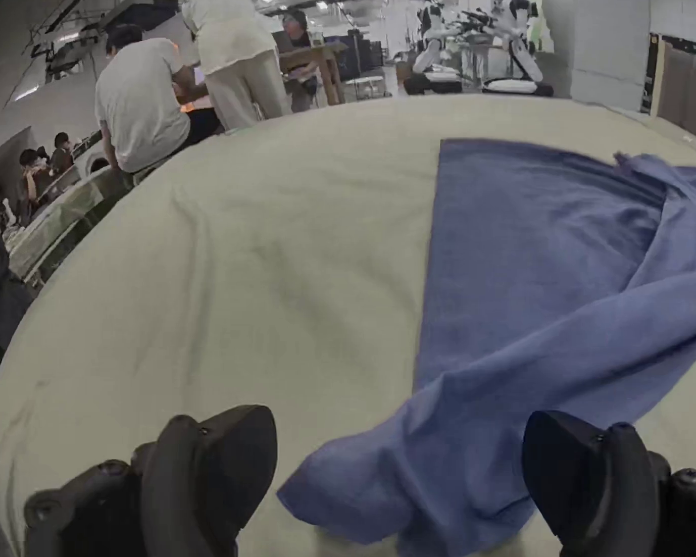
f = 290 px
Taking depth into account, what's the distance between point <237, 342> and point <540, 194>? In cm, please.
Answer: 29.0 cm
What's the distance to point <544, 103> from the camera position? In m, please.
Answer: 0.600 m
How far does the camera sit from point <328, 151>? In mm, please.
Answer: 436 mm
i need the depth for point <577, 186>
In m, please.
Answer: 0.230 m
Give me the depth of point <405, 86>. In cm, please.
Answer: 295.6 cm
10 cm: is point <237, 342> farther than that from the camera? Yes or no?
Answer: yes
